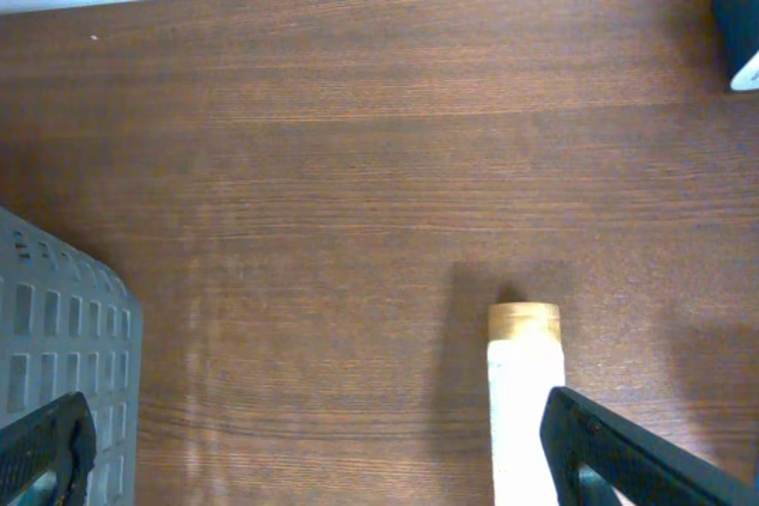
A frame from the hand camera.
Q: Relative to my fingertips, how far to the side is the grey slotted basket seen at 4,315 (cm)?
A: 15 cm left
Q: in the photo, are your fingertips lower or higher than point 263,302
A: Lower
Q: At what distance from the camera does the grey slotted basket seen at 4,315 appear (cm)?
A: Around 22 cm
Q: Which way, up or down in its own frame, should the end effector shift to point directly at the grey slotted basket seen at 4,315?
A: Down
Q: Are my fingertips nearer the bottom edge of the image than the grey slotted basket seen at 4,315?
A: Yes
